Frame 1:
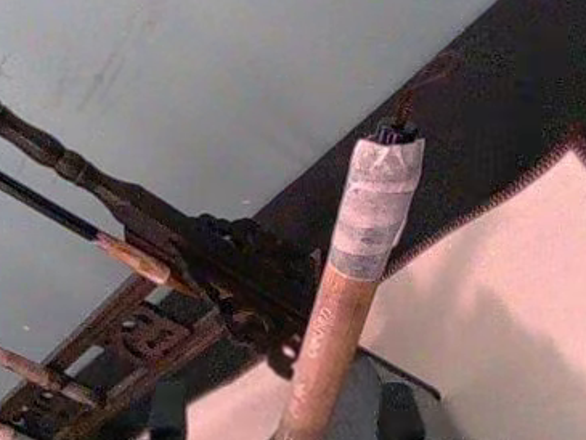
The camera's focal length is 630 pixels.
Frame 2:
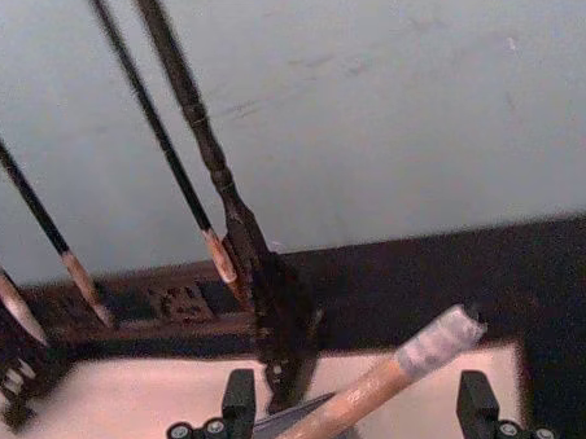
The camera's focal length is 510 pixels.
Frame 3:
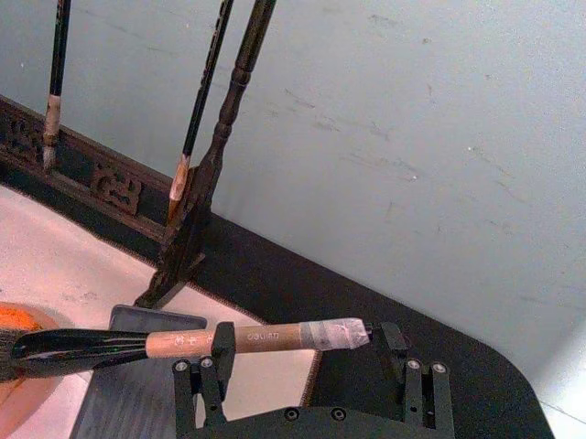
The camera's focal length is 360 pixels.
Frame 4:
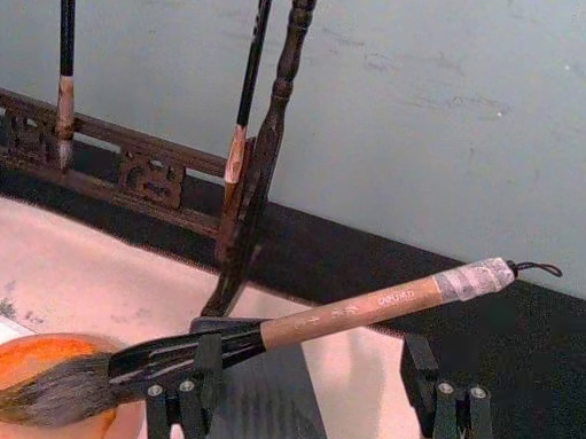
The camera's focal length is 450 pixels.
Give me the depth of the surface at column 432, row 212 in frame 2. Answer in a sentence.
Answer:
That's 46.3 centimetres.
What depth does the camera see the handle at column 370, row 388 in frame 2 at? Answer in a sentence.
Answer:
It's about 19.1 centimetres away.
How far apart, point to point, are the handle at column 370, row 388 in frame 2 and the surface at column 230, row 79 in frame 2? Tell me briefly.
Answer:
34.1 centimetres
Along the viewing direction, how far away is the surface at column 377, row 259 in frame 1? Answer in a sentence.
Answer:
The surface at column 377, row 259 in frame 1 sits about 14.2 centimetres away.
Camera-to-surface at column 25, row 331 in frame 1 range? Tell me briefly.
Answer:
Around 63.7 centimetres.
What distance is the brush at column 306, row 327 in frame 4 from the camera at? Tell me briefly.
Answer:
20.2 centimetres.
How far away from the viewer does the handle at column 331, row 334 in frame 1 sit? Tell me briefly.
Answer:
Estimated at 15.9 centimetres.
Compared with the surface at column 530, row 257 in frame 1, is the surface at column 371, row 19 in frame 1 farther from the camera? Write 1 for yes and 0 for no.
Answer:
1
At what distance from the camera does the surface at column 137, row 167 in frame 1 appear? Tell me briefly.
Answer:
Close to 48.6 centimetres.
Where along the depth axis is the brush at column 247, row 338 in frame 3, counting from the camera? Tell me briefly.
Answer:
Approximately 17.7 centimetres.
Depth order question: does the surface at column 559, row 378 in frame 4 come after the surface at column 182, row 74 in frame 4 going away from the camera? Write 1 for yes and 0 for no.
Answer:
0
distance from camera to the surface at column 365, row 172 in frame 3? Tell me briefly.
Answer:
Roughly 42.3 centimetres from the viewpoint.
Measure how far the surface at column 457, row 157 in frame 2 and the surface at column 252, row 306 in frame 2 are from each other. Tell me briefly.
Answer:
About 22.6 centimetres, straight-line.
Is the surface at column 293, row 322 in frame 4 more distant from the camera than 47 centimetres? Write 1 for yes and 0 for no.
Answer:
0
